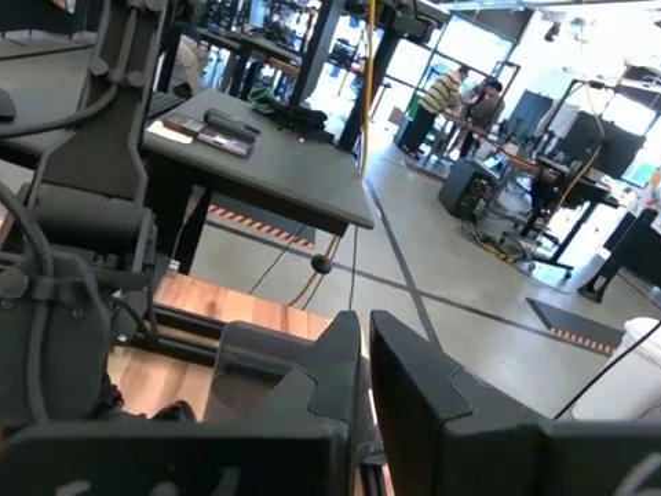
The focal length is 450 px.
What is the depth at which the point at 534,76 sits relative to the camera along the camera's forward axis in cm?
531.8

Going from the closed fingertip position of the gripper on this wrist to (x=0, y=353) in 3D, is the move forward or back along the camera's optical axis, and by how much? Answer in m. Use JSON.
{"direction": "forward", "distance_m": 0.069}

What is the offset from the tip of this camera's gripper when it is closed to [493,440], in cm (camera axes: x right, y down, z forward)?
(0.8, 0.0, -6.3)

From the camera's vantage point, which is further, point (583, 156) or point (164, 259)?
point (583, 156)

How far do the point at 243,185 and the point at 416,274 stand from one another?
265.4cm

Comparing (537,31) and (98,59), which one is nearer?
(98,59)

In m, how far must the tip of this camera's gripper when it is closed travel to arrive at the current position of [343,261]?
2.924

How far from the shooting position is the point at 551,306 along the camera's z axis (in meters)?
3.845

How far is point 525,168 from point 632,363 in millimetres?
2780

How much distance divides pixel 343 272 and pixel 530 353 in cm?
135.4

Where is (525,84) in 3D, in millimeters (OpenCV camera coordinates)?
(2344, -1963, 5371)

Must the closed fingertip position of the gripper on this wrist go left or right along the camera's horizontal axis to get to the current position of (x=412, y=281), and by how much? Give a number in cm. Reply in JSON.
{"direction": "right", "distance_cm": 57.2}

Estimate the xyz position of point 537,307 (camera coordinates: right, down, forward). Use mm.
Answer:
(1714, 496, 3687)

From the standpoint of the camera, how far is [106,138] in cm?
28.2

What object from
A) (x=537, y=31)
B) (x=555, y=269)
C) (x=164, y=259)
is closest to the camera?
(x=164, y=259)

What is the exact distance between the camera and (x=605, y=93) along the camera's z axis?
4.986 metres

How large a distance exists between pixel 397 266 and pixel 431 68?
10.640 ft

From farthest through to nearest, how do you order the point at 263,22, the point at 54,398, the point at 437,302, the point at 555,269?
1. the point at 555,269
2. the point at 263,22
3. the point at 437,302
4. the point at 54,398

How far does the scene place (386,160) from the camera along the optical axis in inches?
233.31

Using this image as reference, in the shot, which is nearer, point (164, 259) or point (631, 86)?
point (164, 259)

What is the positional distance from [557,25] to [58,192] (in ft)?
19.885

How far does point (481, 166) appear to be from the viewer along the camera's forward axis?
16.308ft

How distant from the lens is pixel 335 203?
853mm

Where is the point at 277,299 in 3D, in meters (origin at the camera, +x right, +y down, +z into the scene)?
(-0.274, 0.267, 2.301)

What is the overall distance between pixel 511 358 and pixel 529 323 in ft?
2.292

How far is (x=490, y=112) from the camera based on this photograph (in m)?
5.157

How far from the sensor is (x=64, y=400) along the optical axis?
185 millimetres
